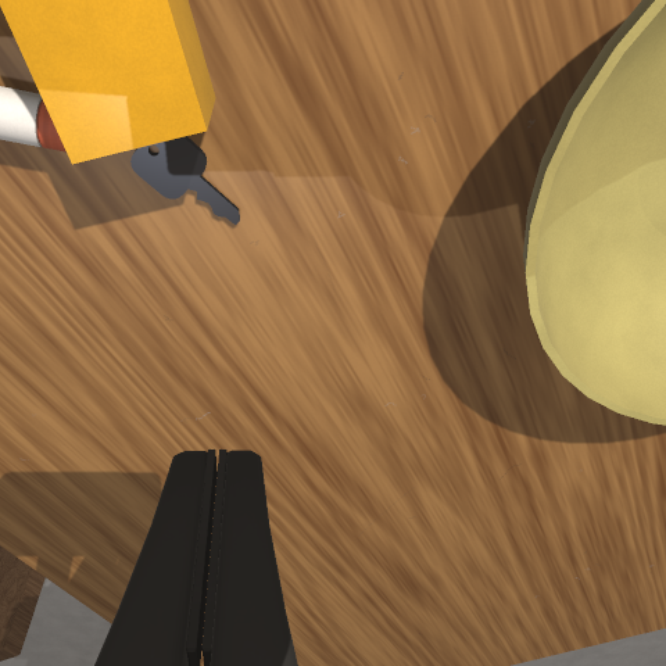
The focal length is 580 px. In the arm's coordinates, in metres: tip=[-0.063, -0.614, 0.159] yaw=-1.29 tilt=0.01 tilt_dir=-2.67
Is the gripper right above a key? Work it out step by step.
Key: at (181, 174)
Spot straight below the gripper: (240, 197)
Error right in the image ≈ -0.022 m
Error up in the image ≈ 0.010 m
Image right, in the arm's axes = (cos(yaw), sin(yaw)) = (cos(-1.29), sin(-1.29)) = (0.277, -0.961)
Image up, in the arm's axes = (-sin(yaw), cos(yaw)) = (0.961, 0.277)
Move = error right * image right + error up * image up = -0.022 * (0.277, -0.961) + 0.010 * (0.961, 0.277) = (0.004, 0.024) m
Goal = tip + move = (-0.063, -0.614) + (0.004, 0.024) = (-0.059, -0.590) m
Length of the move = sqrt(0.004^2 + 0.024^2) = 0.024 m
Lined up (within 0.02 m)? 0.024 >= 0.02, so no
